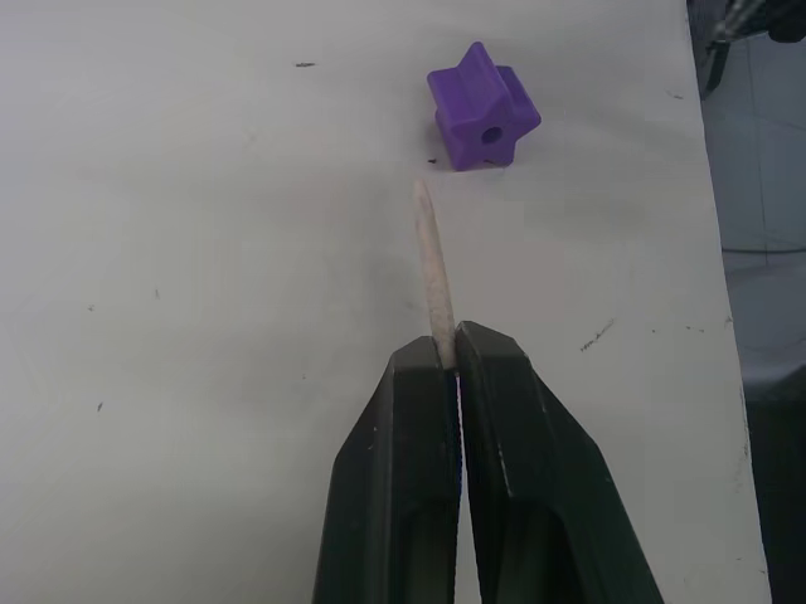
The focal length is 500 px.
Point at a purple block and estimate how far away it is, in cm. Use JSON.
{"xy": [485, 110], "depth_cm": 15.4}
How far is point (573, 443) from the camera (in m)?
0.065
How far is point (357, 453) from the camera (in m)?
0.067
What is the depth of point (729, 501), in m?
0.120
